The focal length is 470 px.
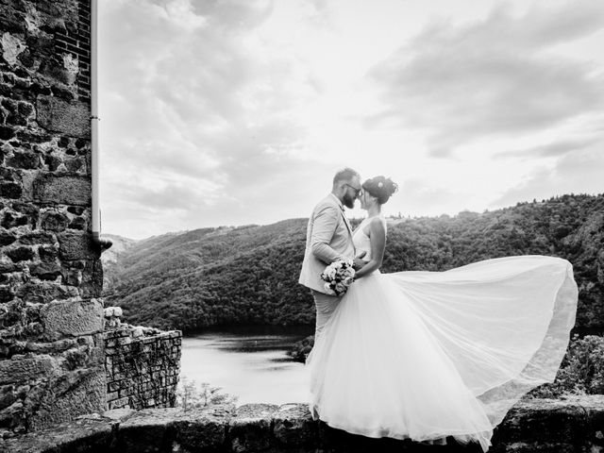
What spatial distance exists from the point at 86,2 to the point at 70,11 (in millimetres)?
206

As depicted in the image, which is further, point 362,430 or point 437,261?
point 437,261

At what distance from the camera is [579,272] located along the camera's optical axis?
23.7 metres

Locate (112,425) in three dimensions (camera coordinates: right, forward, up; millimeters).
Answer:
(-1116, 2766, -1172)

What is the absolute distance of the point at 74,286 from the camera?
4020mm

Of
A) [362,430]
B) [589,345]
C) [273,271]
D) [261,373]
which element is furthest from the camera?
[273,271]

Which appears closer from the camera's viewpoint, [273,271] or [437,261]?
[437,261]

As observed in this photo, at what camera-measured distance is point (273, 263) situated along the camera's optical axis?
4038cm

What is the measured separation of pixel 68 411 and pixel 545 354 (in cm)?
365

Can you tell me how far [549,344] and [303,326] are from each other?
32.7 meters

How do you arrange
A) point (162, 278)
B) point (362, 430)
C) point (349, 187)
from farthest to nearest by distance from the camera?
point (162, 278) > point (349, 187) > point (362, 430)

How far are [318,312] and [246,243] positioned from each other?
57936mm

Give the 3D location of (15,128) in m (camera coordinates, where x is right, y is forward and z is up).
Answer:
(-2.30, 3.76, 0.78)

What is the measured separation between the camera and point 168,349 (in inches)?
442

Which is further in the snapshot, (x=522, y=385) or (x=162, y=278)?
(x=162, y=278)

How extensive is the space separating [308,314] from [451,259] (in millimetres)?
10998

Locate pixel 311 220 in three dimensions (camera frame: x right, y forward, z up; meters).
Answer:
(0.06, 3.06, 0.04)

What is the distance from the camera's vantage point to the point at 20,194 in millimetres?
3758

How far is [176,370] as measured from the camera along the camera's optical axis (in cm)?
1146

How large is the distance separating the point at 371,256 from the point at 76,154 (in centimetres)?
276

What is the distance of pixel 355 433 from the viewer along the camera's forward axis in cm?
259

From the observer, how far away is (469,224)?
39562 millimetres

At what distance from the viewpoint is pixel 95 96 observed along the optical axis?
13.8 ft
